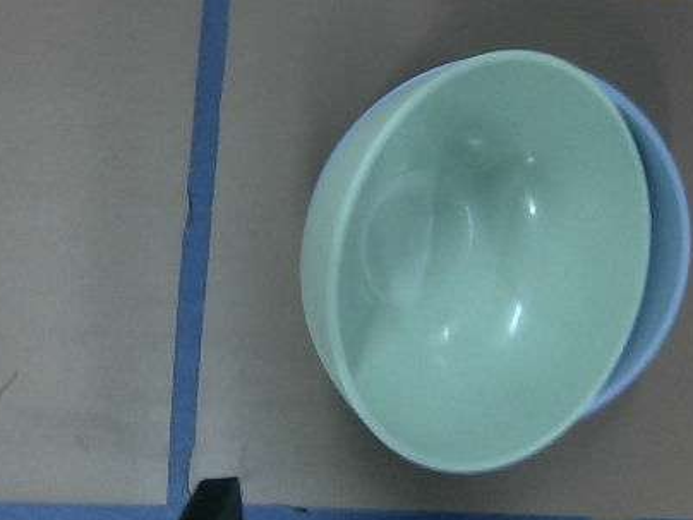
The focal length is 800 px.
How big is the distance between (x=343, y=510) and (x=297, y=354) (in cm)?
7.1

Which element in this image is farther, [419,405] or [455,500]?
[455,500]

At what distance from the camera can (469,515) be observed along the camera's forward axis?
13.69 inches

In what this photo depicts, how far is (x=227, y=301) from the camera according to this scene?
324mm

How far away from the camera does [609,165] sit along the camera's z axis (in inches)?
11.07

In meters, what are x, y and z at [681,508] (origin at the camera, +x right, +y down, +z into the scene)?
(0.150, 0.111, 0.352)

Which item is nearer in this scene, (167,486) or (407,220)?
(407,220)

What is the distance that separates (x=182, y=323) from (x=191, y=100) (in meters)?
0.088

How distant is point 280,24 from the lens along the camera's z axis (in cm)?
30.2

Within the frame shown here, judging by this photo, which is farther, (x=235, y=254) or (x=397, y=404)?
(x=235, y=254)

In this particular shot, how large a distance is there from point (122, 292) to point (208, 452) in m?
0.074

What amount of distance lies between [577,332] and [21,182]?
8.59 inches

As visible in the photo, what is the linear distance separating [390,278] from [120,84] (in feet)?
0.414

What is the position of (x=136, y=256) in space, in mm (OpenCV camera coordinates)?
(-81, -2, 319)

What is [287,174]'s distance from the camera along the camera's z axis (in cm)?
31.4

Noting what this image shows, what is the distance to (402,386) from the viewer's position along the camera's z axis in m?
0.291

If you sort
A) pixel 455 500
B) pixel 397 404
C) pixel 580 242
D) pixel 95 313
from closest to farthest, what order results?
pixel 397 404, pixel 580 242, pixel 95 313, pixel 455 500

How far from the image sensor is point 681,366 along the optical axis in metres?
0.338

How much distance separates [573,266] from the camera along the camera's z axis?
306mm

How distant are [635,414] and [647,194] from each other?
113 mm

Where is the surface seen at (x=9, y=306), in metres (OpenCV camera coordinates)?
(-0.129, 0.017, 0.321)

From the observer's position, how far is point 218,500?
0.142 m

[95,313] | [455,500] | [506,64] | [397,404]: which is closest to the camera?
[506,64]
